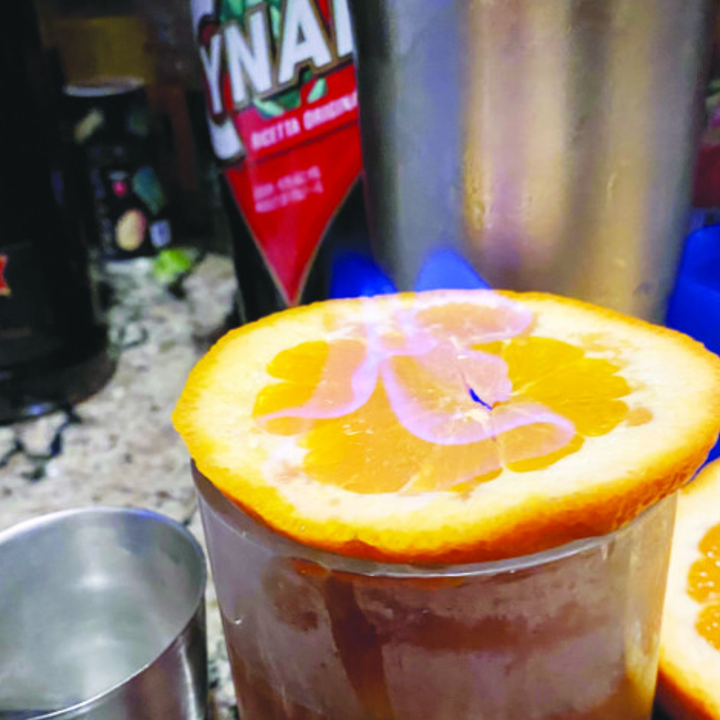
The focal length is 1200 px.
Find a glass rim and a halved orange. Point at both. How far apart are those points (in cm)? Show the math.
Glass rim: pixel (399, 567), depth ~ 17.5 cm
Halved orange: pixel (451, 420), depth ~ 19.3 cm
Gap in the image plane ~ 2.4 cm
Depth gap = 19.3 - 17.5 = 1.8 cm
Straight-line distance = sqrt(gap in the image plane**2 + depth gap**2) = sqrt(2.4**2 + 1.8**2) = 3.0 cm
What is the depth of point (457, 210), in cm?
27.1
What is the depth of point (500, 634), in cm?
18.3
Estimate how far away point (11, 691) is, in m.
0.273
